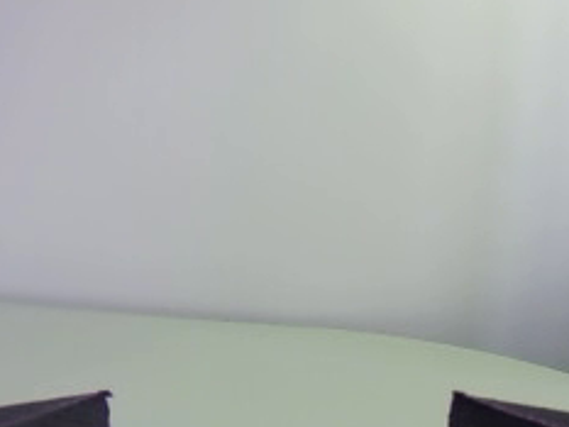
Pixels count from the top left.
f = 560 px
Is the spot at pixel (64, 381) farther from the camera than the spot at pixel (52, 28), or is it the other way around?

Between the spot at pixel (64, 381) and the spot at pixel (52, 28), the one lying at greater depth is the spot at pixel (52, 28).

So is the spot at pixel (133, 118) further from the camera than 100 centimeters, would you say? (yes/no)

no

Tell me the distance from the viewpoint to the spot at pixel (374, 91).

The estimated depth of the spot at pixel (374, 91) from the camera is 77.6 centimeters.

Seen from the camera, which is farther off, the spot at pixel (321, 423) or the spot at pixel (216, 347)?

Comparing the spot at pixel (216, 347) and the spot at pixel (321, 423), the more distant object is the spot at pixel (216, 347).

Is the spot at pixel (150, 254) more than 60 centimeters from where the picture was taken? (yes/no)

yes

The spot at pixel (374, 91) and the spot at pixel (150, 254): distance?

A string stretched from the spot at pixel (374, 91) to the spot at pixel (150, 254) would measure 39.6 centimeters.

